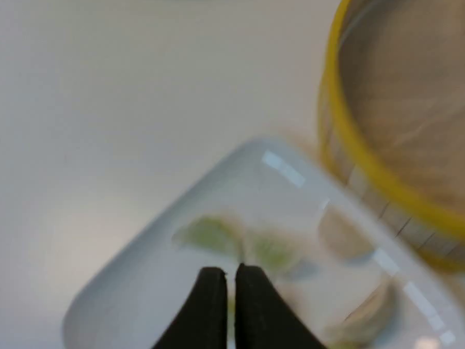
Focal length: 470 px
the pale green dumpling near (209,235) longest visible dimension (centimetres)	5.2
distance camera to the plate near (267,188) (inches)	16.0
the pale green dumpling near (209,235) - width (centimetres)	2.9
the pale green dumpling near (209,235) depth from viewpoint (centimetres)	39.9
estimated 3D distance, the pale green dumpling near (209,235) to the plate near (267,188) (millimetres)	65
